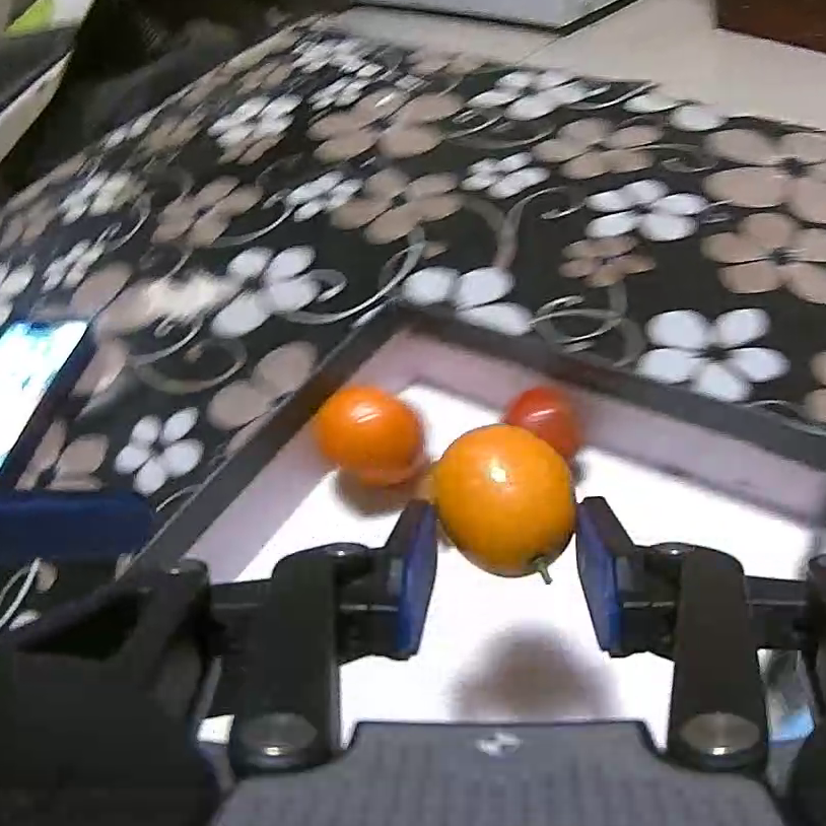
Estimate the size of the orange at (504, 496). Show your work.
True size: about 3.0 cm
Endpoints: (452, 444), (559, 551)
Size in pixels = sqrt((559 - 452)^2 + (551 - 444)^2) = 151 px
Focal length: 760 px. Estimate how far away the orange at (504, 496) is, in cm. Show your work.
Distance from the camera = focal length * true size / size in pixels = 760 * 3.0 / 151 = 15.1 cm
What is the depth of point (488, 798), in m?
0.049
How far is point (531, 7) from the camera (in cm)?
176.0
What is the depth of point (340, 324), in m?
0.350
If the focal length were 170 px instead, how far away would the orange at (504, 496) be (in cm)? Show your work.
Distance from the camera = focal length * true size / size in pixels = 170 * 3.0 / 151 = 3.4 cm
